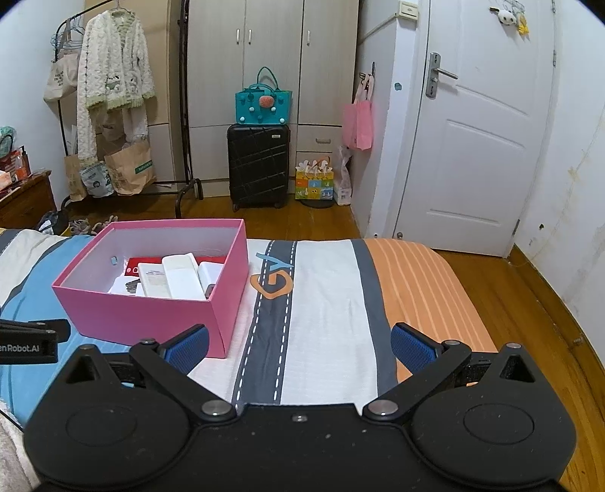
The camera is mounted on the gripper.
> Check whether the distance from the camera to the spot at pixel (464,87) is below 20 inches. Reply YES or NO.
NO
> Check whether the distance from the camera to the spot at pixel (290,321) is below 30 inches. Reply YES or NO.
YES
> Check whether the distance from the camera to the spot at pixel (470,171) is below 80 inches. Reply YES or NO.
YES
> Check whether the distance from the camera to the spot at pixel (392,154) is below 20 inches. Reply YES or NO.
NO
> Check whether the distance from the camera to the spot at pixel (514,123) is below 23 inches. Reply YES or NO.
NO
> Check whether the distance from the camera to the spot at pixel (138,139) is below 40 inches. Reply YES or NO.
NO
